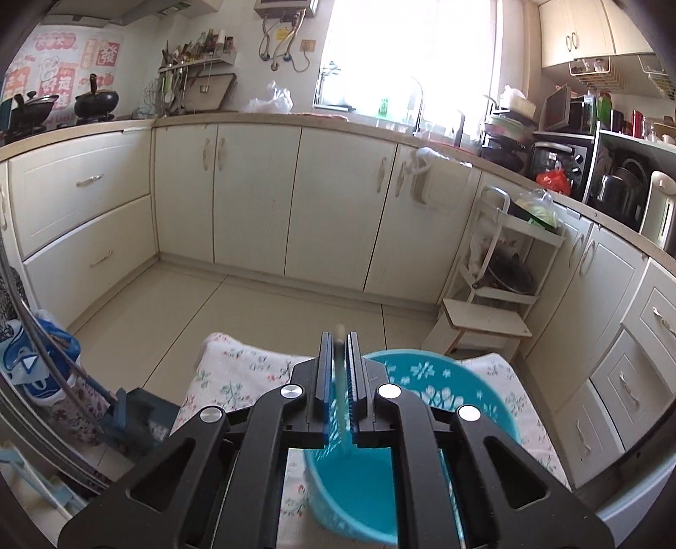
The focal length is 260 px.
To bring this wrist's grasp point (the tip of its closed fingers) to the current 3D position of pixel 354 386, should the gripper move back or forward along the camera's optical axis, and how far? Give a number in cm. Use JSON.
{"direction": "back", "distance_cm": 4.4}

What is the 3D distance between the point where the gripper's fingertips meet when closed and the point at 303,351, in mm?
852

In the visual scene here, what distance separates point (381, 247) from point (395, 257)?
7.7cm

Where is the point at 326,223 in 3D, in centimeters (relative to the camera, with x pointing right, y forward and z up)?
(-4.1, 107.3, 21.4)

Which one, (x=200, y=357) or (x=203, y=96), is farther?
(x=203, y=96)

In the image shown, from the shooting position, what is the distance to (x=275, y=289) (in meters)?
1.239

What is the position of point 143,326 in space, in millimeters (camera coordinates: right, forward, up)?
(-790, 834, -210)

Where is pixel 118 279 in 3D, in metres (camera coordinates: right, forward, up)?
(-1.026, 0.907, -0.022)

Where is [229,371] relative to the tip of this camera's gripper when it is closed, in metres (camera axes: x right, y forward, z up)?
(-0.137, 0.167, -0.090)

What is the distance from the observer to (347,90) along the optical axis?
1.268m

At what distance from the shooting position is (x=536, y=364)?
81.2cm

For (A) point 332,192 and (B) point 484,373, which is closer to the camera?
(B) point 484,373

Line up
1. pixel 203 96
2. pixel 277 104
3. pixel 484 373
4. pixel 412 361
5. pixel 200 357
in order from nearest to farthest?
1. pixel 412 361
2. pixel 200 357
3. pixel 484 373
4. pixel 277 104
5. pixel 203 96

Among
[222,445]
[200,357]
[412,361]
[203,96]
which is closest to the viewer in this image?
[222,445]

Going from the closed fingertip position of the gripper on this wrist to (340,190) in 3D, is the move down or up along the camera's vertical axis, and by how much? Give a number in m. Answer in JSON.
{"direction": "up", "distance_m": 0.370}

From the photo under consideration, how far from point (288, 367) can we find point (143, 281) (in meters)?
1.185

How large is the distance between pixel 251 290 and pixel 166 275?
491mm

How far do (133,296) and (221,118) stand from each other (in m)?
0.902

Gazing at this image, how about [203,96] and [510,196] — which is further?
[203,96]

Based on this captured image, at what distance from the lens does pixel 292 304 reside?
1.168m

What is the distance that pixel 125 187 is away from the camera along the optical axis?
0.832 m

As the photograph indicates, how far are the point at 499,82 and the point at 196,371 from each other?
1.971 meters

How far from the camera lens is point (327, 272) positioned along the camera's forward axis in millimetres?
1186

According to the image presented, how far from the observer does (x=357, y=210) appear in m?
1.033

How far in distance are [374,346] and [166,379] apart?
2.612 feet

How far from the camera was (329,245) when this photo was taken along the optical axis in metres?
1.120

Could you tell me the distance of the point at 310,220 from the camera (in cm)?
107.3
